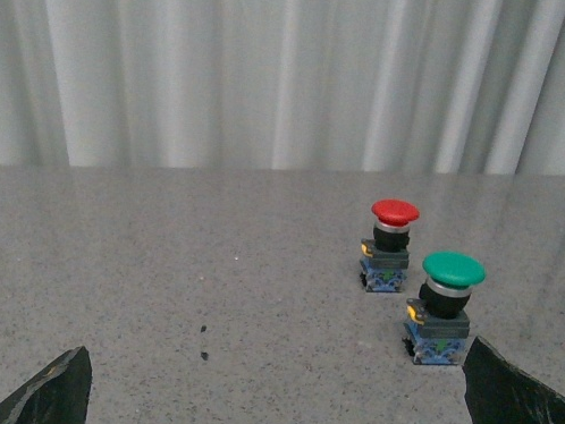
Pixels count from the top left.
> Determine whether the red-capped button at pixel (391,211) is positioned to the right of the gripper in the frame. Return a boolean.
true
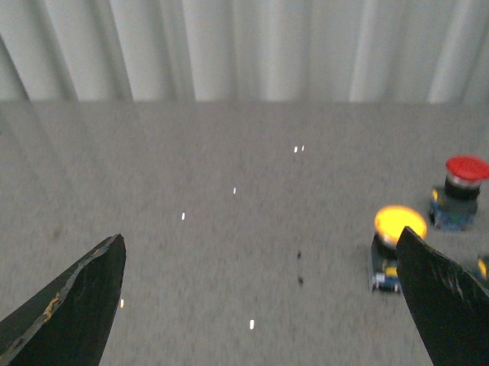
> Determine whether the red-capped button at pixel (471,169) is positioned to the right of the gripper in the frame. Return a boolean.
true
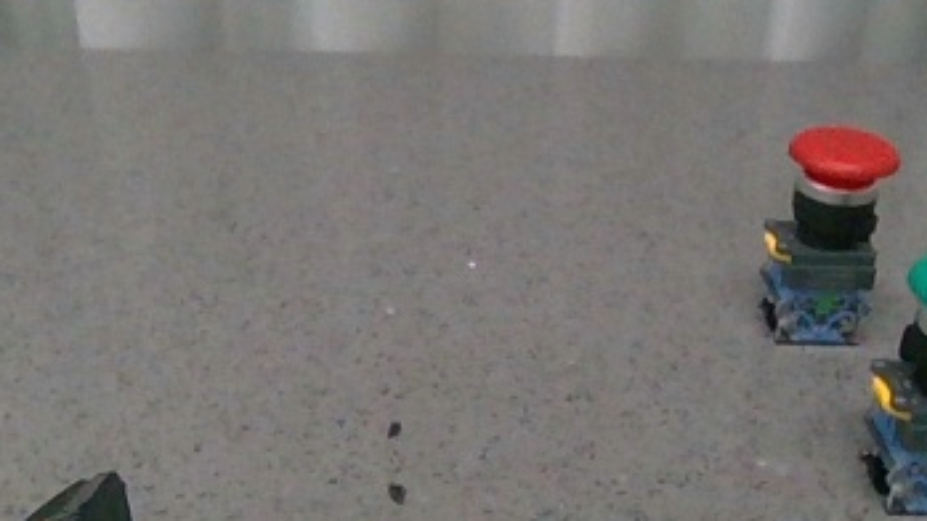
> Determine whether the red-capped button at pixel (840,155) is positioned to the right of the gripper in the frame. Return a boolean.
true
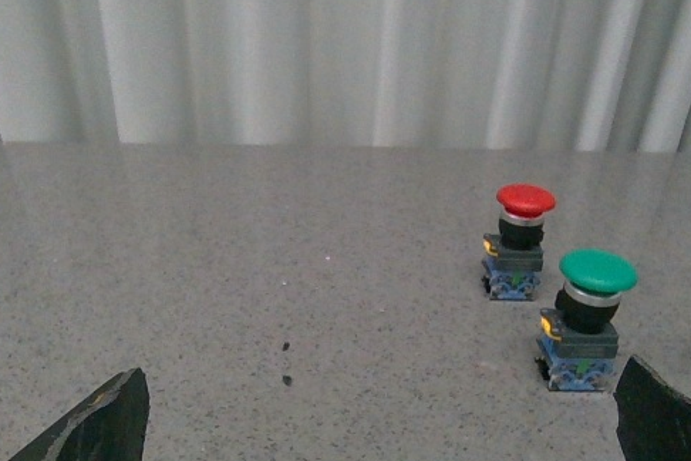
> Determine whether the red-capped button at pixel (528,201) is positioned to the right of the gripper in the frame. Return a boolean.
true
